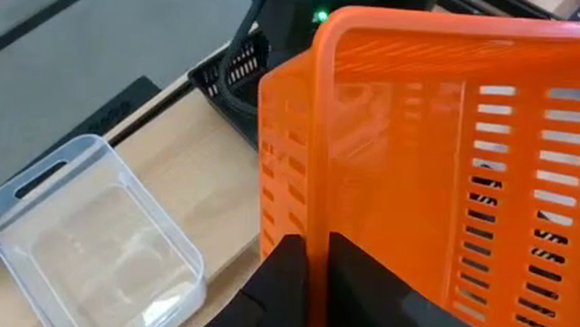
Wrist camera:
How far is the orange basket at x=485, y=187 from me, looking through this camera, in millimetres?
The camera is 186 millimetres from the orange basket at x=485, y=187.
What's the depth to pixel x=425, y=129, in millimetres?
191 millimetres from the camera.
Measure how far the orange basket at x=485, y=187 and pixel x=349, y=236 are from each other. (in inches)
I'd say 2.3 inches.
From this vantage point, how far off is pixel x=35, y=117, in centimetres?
Approximately 160.9 centimetres.
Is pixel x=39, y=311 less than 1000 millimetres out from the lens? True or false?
True
